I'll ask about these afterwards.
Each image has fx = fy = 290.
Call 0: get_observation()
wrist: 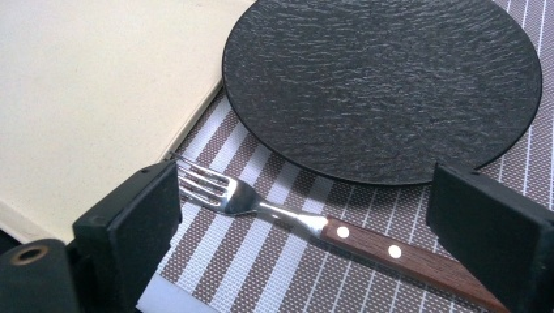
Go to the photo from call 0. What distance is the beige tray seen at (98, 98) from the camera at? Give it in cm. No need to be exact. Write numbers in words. twenty-three centimetres
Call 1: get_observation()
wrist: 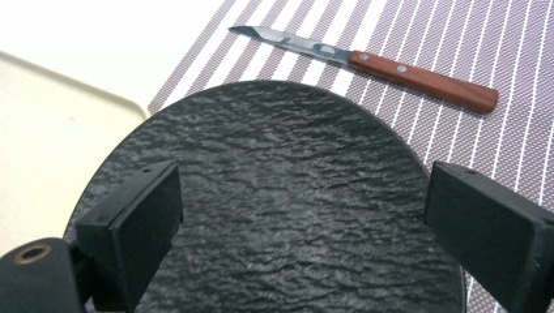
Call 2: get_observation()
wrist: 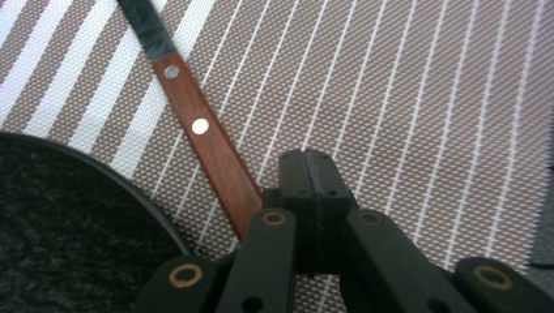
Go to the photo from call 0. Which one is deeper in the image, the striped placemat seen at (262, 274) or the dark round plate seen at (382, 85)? the dark round plate
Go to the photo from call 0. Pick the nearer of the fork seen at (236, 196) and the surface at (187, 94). the fork seen at (236, 196)
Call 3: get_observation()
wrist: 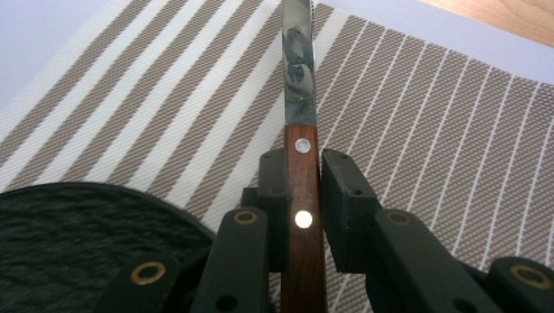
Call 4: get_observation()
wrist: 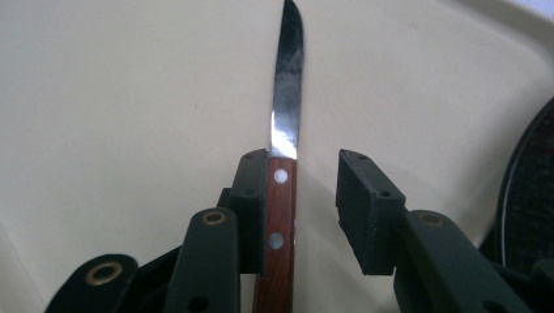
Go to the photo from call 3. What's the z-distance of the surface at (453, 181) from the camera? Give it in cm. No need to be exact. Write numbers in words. fifteen centimetres
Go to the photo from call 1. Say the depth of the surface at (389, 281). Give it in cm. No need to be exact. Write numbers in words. fourteen centimetres
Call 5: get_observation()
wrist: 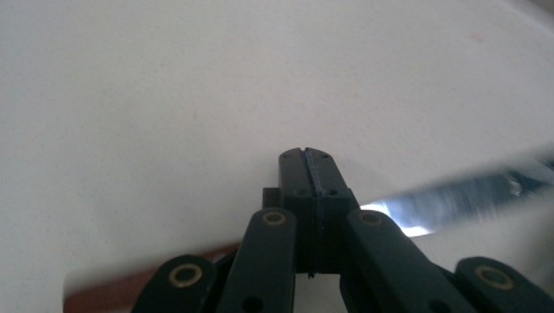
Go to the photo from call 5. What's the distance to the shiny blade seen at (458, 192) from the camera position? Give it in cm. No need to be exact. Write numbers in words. eleven centimetres
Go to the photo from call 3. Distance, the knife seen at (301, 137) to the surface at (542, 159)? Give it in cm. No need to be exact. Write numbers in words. fourteen centimetres
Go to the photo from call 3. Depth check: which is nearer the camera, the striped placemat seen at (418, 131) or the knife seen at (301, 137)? the knife
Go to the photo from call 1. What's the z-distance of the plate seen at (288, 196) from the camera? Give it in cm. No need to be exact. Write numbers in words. seventeen centimetres
